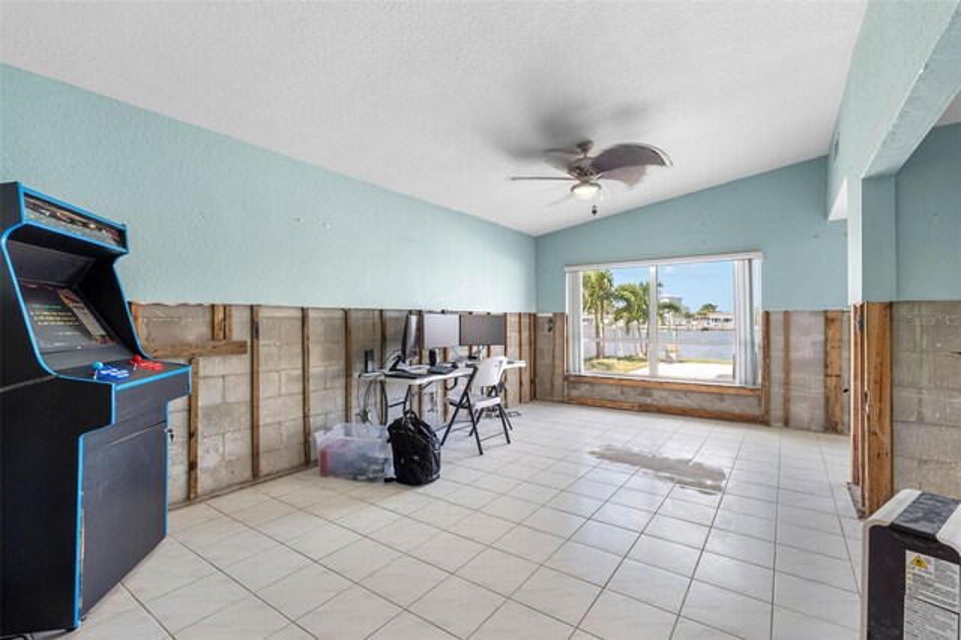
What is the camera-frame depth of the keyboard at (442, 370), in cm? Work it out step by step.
Opposite edges: (427, 370), (458, 368)
Physical size parallel to the image plane ≈ 29.9 cm
Apparent size = sqrt((458 - 427)^2 + (370 - 368)^2) = 31 px
Focal length ≈ 430 px
Distance = focal length * physical size / apparent size = 430 * 29.9 / 31 = 414.7 cm
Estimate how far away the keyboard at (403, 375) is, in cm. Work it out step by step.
Opposite edges: (384, 373), (426, 376)
Physical size parallel to the image plane ≈ 36.9 cm
Apparent size = sqrt((426 - 384)^2 + (376 - 373)^2) = 42 px
Distance = focal length * physical size / apparent size = 430 * 36.9 / 42 = 377.8 cm
